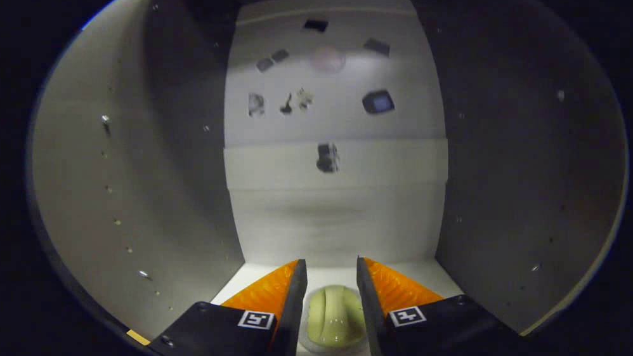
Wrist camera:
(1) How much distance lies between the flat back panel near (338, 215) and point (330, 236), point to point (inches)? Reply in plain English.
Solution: The distance from the flat back panel near (338, 215) to point (330, 236) is 1.6 inches.
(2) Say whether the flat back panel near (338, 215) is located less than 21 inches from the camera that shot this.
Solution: Yes
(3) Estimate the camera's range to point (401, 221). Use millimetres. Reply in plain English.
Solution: Point (401, 221) is at a depth of 285 millimetres.
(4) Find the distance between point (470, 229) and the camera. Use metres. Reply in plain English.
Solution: Looking through the camera, point (470, 229) is about 0.202 metres away.
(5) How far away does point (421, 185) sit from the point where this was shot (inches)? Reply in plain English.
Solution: Looking through the camera, point (421, 185) is about 10.7 inches away.
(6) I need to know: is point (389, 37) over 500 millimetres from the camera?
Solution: No
